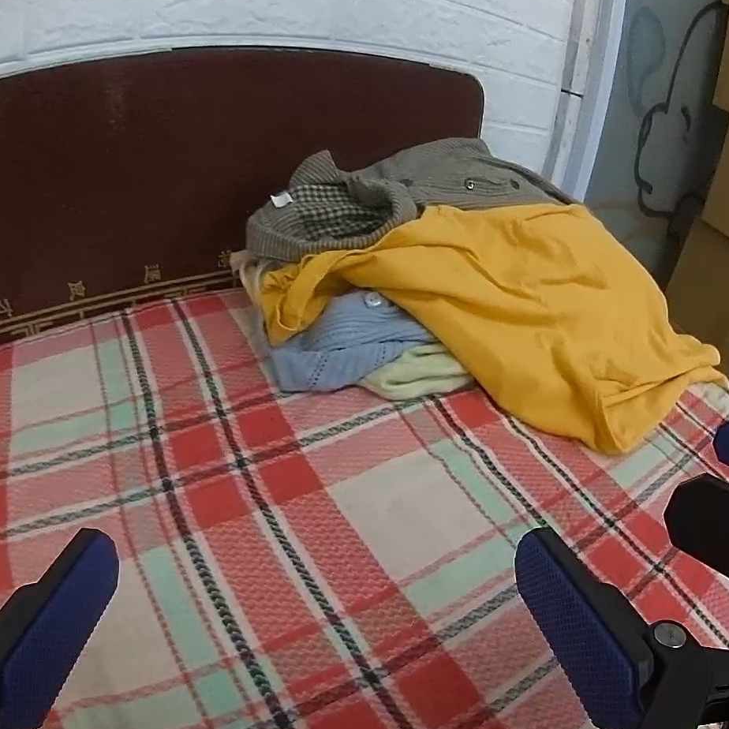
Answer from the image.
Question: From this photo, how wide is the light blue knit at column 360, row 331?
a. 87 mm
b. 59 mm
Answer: b. 59 mm

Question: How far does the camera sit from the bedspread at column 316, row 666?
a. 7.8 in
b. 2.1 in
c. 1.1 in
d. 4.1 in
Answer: a. 7.8 in

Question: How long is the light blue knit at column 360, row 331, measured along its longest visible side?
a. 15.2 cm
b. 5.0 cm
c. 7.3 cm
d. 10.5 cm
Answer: d. 10.5 cm

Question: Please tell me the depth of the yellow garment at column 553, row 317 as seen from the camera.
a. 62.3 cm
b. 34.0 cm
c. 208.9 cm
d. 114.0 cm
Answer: b. 34.0 cm

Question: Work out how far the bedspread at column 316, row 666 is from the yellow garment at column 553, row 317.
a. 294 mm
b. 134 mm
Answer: a. 294 mm

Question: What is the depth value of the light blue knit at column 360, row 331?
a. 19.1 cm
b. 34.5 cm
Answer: b. 34.5 cm

